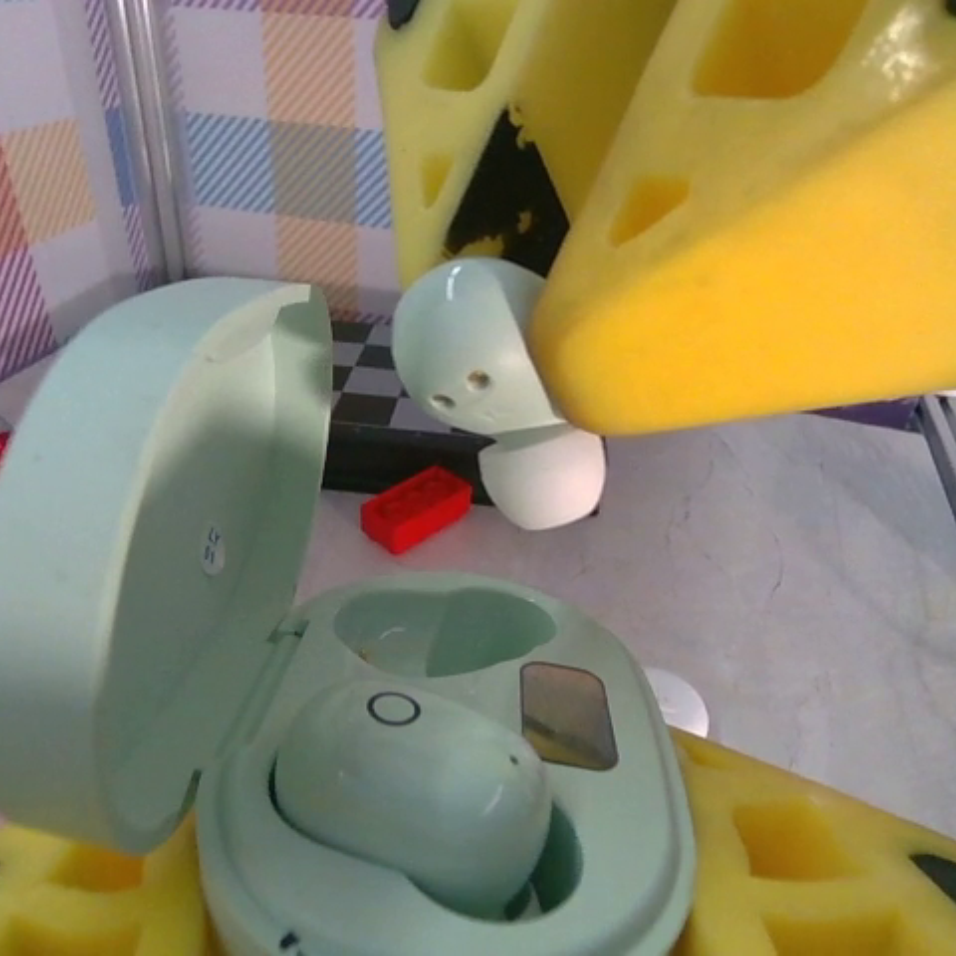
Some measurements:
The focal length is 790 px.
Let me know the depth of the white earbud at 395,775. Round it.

About 5 cm.

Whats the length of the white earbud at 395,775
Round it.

About 2 cm.

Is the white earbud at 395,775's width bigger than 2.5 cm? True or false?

False.

